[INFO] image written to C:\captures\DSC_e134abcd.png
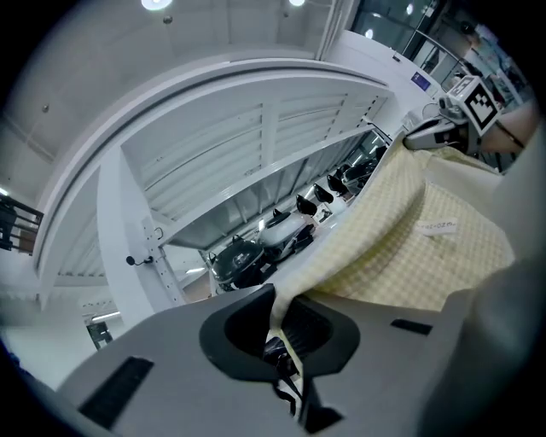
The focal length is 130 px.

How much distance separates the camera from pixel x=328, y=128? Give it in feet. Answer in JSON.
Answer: {"result_ft": 8.2}
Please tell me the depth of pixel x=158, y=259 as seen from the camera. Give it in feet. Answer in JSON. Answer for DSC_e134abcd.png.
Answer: {"result_ft": 1.5}
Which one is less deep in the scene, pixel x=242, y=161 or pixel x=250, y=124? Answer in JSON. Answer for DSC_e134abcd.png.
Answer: {"result": "pixel x=250, y=124"}
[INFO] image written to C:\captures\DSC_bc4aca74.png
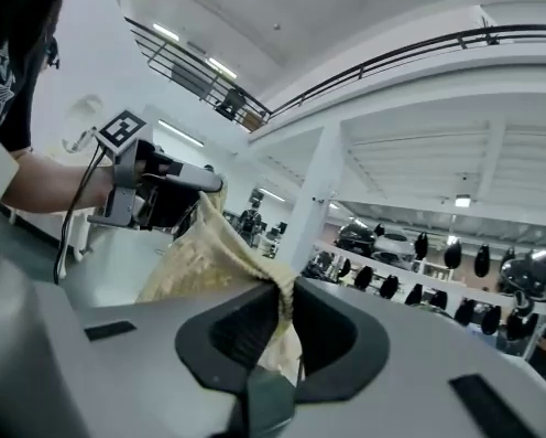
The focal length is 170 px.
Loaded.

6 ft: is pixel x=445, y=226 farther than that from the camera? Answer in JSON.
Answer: {"result": false}
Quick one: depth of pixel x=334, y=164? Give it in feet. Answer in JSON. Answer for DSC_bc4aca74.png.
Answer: {"result_ft": 4.8}
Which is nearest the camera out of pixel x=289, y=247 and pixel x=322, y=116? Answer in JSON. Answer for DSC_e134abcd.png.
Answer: {"result": "pixel x=289, y=247"}
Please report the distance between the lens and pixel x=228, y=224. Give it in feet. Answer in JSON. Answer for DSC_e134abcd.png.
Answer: {"result_ft": 3.0}
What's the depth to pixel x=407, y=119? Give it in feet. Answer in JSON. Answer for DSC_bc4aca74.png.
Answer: {"result_ft": 3.2}
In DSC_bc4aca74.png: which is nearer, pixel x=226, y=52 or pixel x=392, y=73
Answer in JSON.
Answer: {"result": "pixel x=392, y=73"}
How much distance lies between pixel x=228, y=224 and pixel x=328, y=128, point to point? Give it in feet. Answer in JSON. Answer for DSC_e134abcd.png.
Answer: {"result_ft": 10.3}
